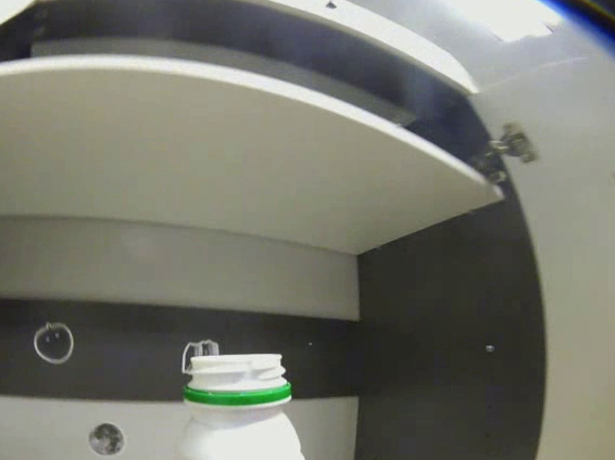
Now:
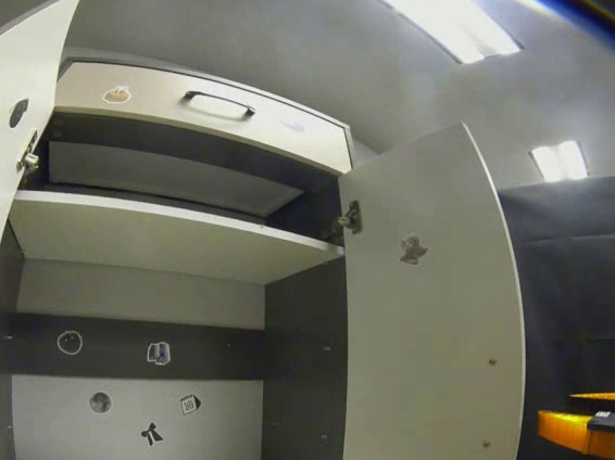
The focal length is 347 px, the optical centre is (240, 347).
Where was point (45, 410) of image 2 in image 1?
[20, 450]
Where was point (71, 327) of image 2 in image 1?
[56, 318]
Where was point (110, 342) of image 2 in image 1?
[119, 341]
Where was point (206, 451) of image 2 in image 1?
out of view
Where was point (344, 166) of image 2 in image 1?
[467, 86]
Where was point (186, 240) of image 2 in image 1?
[253, 150]
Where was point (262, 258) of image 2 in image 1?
[375, 199]
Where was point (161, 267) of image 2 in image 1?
[203, 220]
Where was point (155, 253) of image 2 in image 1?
[195, 186]
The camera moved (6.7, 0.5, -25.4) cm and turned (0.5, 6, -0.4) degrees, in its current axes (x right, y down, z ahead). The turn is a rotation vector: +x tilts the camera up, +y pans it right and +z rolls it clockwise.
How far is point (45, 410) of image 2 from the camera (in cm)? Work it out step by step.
In image 1: (20, 450)
Lens distortion: too large to triangulate
Estimated depth ≈ 54.4 cm
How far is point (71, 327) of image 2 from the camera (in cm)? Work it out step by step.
In image 1: (56, 318)
Lens distortion: too large to triangulate
Estimated depth ≈ 57.2 cm
